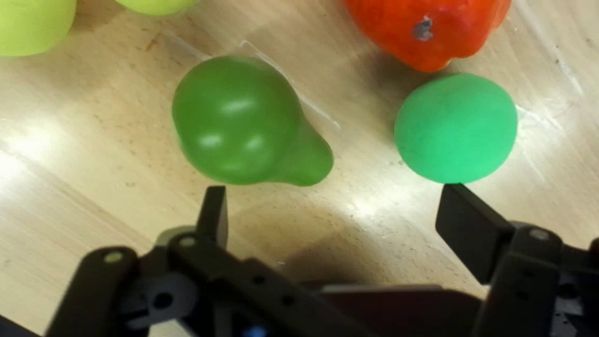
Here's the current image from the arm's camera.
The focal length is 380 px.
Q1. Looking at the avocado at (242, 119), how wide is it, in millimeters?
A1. I'd say 71 mm.

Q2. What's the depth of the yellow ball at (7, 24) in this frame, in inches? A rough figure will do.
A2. 7 in, roughly.

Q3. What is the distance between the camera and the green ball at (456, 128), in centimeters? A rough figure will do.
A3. 19 cm or so.

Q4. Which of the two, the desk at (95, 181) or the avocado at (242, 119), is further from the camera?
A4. The desk, it's more distant.

